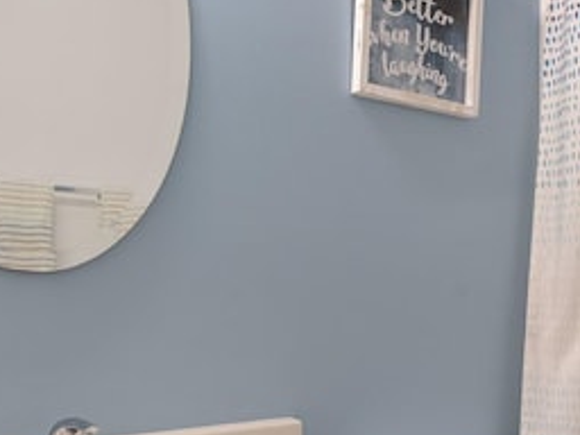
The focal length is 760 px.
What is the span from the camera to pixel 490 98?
1755 millimetres

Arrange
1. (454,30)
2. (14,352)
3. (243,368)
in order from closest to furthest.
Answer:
(14,352) → (243,368) → (454,30)

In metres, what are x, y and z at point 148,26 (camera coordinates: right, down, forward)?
(-0.22, -0.30, 1.25)

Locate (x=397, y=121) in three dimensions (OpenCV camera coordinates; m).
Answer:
(0.22, -0.19, 1.57)

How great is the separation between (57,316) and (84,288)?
6 cm

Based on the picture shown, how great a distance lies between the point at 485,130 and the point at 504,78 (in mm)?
141

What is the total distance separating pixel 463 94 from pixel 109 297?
0.91 metres

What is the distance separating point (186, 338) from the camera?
1.25 meters

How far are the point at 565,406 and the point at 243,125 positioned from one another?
0.92m

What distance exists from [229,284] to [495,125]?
79 cm

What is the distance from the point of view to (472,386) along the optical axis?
1.67m

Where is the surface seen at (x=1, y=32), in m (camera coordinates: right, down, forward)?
(-0.41, -0.26, 1.12)

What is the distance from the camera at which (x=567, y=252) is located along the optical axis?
5.51ft

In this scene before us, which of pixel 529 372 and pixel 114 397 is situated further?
pixel 529 372

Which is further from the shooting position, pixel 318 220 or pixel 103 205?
pixel 318 220

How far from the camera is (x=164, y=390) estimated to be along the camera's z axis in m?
1.22

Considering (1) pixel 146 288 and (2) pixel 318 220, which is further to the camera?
(2) pixel 318 220

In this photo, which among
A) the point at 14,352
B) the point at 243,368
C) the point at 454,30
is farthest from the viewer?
the point at 454,30

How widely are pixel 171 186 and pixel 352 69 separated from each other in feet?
1.49

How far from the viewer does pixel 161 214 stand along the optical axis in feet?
4.08

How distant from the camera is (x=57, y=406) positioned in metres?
1.12

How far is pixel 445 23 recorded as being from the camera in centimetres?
166

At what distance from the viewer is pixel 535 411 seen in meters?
1.67
